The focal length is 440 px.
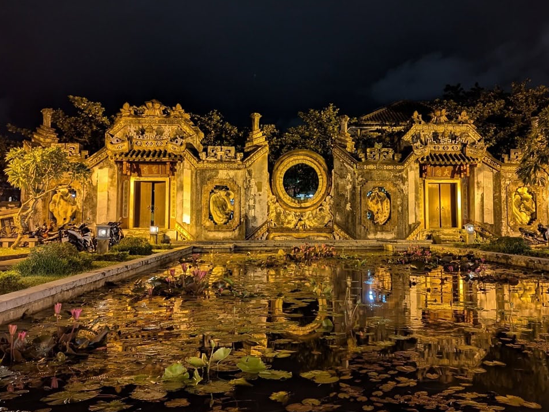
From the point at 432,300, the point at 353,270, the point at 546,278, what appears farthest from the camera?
the point at 353,270

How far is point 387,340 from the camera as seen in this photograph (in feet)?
13.4

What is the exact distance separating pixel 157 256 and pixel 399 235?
44.6 ft

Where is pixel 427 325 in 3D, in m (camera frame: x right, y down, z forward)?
(1.70, 1.33, 4.71)

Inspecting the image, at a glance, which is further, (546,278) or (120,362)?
(546,278)

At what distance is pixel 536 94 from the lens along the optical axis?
25013 mm

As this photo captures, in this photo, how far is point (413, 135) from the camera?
22670 millimetres

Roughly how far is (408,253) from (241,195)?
35.0ft

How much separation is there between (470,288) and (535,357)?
426 cm

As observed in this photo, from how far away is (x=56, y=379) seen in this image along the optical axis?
3.27 meters

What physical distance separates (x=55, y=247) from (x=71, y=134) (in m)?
20.8

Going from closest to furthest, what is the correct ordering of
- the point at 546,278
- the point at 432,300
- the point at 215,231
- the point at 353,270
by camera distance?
the point at 432,300 → the point at 546,278 → the point at 353,270 → the point at 215,231

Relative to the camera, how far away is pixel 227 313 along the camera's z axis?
18.1ft

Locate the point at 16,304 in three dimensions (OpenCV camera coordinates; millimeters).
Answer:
(-3079, 1181, 5517)

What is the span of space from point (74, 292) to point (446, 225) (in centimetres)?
2192

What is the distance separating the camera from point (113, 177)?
2224 cm

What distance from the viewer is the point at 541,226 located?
18158mm

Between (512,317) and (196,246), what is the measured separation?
47.7ft

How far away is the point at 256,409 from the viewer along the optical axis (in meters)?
2.64

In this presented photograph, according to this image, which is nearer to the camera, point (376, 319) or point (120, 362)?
point (120, 362)

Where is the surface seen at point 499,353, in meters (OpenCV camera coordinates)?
(1.95, 1.28, 3.62)

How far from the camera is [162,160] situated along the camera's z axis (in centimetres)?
2111

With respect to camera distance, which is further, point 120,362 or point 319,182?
point 319,182
